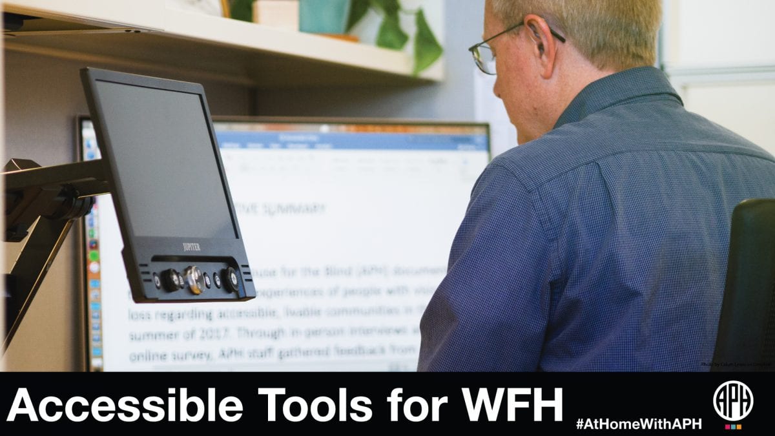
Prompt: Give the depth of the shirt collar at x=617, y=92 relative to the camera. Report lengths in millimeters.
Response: 1530 millimeters

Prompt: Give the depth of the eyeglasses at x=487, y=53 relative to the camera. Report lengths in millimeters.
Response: 1956 millimeters

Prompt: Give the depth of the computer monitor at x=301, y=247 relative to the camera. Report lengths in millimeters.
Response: 1909 millimeters

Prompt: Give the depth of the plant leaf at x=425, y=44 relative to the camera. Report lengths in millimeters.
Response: 2035 millimeters

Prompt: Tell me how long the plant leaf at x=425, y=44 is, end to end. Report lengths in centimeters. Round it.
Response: 9 centimeters

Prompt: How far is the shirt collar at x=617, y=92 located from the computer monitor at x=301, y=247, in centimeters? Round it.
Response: 55 centimeters

